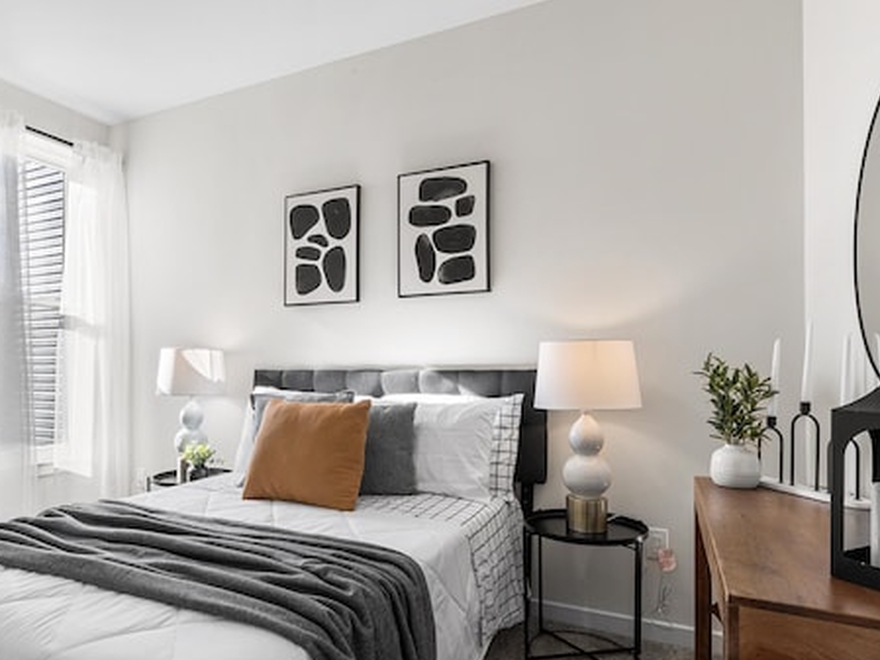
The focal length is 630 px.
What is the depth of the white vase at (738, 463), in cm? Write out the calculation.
Edges: (709, 466), (761, 466)
True size ~ 15.7 cm
Size in pixels = 761 - 709 = 52 px
Distance from the camera = focal length * true size / size in pixels = 630 * 15.7 / 52 = 190.2 cm
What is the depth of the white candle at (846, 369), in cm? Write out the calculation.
Edges: (845, 335), (845, 404)
True size ~ 19.1 cm
Size in pixels = 404 - 335 = 69 px
Distance from the camera = focal length * true size / size in pixels = 630 * 19.1 / 69 = 174.4 cm
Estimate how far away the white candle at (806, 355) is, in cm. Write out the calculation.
Edges: (807, 319), (805, 402)
True size ~ 25.7 cm
Size in pixels = sqrt((807 - 805)**2 + (402 - 319)**2) = 83 px
Distance from the camera = focal length * true size / size in pixels = 630 * 25.7 / 83 = 195.1 cm
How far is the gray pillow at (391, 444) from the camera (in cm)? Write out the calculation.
Edges: (388, 403), (387, 495)
True size ~ 37.5 cm
Size in pixels = sqrt((388 - 387)**2 + (495 - 403)**2) = 92 px
Distance from the camera = focal length * true size / size in pixels = 630 * 37.5 / 92 = 256.8 cm
